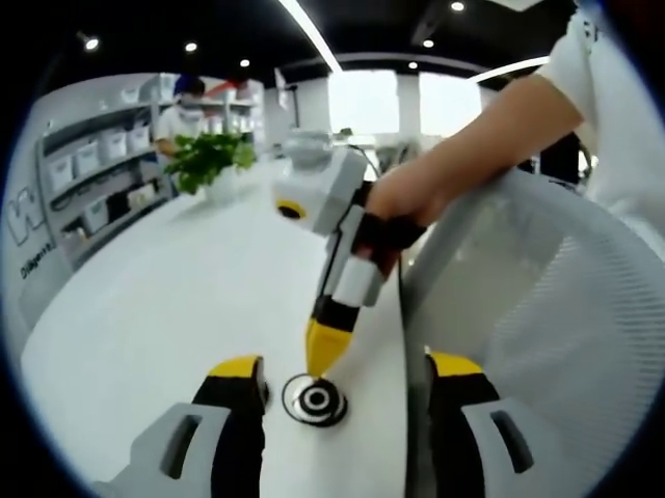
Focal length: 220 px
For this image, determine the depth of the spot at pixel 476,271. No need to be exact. Around 191 mm.
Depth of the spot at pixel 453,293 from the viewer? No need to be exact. Around 211 mm.
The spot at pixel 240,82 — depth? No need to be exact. Around 2926 mm.
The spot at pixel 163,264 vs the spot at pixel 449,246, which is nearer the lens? The spot at pixel 449,246.
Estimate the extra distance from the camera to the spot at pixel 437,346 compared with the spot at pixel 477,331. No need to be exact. Around 35 mm.
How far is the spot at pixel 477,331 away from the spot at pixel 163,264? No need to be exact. Around 577 mm.
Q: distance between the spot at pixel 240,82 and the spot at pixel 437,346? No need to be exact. Around 4777 mm.
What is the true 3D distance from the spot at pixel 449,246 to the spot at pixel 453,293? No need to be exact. Around 58 mm.
